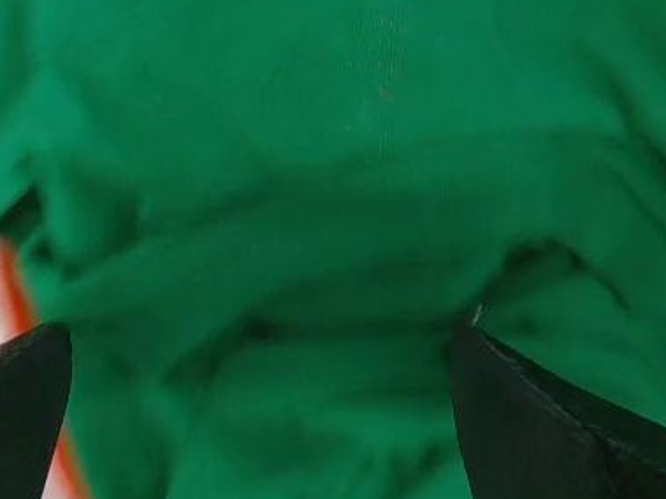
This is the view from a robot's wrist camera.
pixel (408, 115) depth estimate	14.7 cm
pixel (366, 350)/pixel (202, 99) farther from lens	pixel (366, 350)
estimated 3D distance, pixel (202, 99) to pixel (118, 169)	2.3 cm
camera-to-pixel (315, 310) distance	16.6 cm
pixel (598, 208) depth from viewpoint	16.5 cm
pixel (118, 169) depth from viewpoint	14.1 cm
